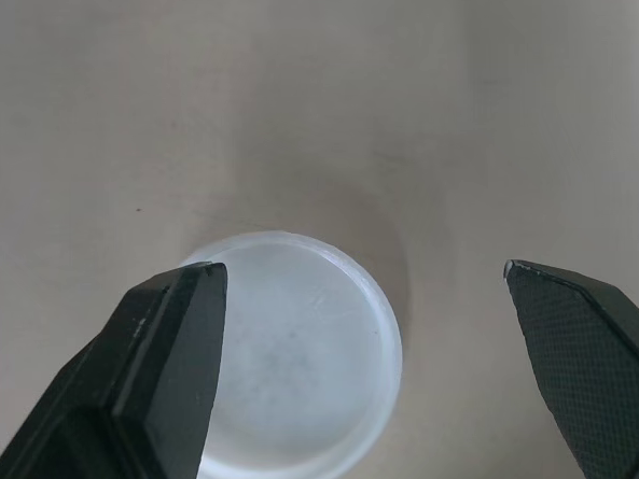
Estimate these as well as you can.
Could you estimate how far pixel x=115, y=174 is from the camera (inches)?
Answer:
It's 4.4 in away.
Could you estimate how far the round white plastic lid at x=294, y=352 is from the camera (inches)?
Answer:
It's 4.2 in away.
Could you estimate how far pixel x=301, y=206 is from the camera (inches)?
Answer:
It's 4.5 in away.
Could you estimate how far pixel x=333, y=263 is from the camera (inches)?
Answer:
It's 4.4 in away.
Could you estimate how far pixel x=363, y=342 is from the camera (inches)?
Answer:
It's 4.3 in away.
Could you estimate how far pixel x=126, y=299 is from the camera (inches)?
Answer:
It's 2.8 in away.
